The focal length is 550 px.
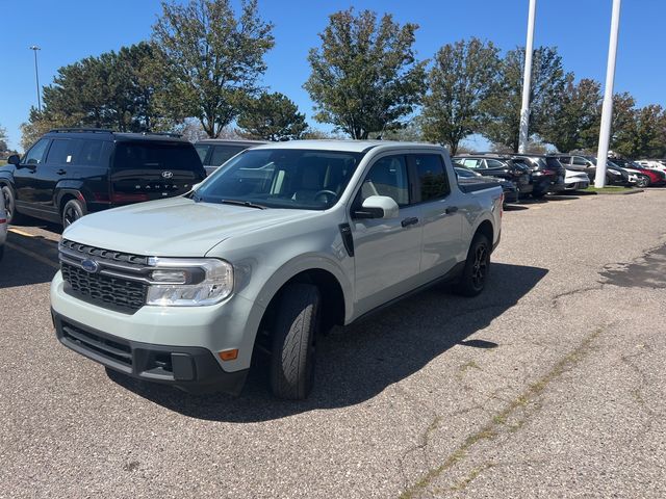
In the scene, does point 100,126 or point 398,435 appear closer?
point 398,435

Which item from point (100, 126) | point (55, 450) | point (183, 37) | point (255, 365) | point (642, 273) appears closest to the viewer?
point (55, 450)

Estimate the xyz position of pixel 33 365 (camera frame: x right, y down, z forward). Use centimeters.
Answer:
(-229, 89, 419)

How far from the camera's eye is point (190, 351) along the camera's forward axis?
312 cm

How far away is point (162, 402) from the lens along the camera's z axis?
3664 mm

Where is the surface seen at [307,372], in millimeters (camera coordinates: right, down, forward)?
(-169, 818, 3633)

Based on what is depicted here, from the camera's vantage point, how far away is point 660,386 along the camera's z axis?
408 centimetres

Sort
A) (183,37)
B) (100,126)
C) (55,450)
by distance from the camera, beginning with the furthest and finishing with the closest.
(100,126) > (183,37) > (55,450)

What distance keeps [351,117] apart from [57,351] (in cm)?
2045

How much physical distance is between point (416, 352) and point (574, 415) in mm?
1379

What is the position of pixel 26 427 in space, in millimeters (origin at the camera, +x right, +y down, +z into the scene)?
(-1853, 1079, 3312)

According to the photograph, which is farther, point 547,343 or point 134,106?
point 134,106

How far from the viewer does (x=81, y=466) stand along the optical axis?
295 cm

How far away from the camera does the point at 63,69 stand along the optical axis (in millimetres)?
49688

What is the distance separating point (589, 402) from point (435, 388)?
1.05 m

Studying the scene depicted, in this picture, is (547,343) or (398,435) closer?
(398,435)

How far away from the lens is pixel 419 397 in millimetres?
3824

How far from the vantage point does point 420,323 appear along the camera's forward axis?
17.7 feet

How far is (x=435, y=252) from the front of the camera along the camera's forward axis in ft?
17.3

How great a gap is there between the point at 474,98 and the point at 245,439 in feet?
110

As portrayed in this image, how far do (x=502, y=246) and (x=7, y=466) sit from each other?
861 cm

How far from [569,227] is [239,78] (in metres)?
15.5

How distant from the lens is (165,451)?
10.2ft
